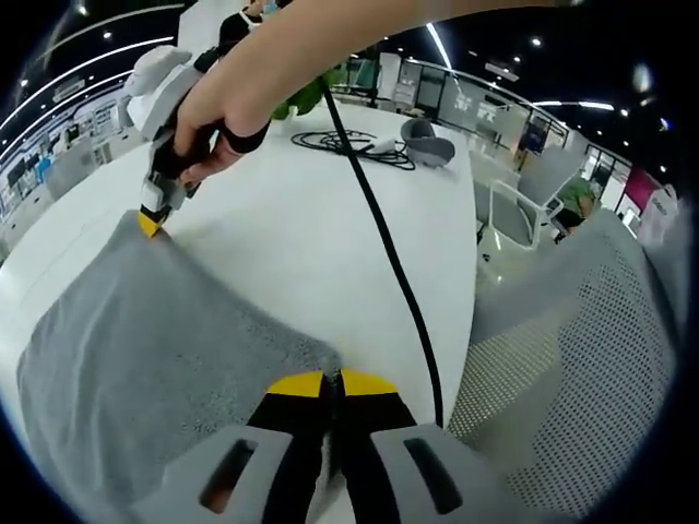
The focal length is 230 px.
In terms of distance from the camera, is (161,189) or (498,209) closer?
(161,189)

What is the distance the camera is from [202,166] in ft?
0.516

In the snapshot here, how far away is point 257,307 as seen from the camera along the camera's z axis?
17.8 centimetres

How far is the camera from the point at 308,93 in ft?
1.446

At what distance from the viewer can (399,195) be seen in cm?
34.8

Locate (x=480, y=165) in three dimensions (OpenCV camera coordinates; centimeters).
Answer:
(90.5, -65.7, 120.6)

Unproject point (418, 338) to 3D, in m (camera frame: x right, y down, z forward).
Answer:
(0.063, 0.059, 0.175)

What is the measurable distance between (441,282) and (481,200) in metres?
1.095

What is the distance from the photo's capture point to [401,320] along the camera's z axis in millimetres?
186

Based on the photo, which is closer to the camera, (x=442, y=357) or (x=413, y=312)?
(x=442, y=357)

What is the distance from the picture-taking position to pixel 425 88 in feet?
14.593

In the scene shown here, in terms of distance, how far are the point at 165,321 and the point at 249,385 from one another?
0.089 metres

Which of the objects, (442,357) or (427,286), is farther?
(427,286)

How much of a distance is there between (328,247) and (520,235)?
114.9cm

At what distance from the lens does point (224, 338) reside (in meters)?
0.142

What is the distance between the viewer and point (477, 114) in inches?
163.58

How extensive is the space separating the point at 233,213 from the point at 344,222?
0.468 ft

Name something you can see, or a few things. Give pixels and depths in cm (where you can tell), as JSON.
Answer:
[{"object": "grey towel", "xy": [142, 349]}, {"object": "green plant", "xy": [300, 96], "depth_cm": 44.0}]
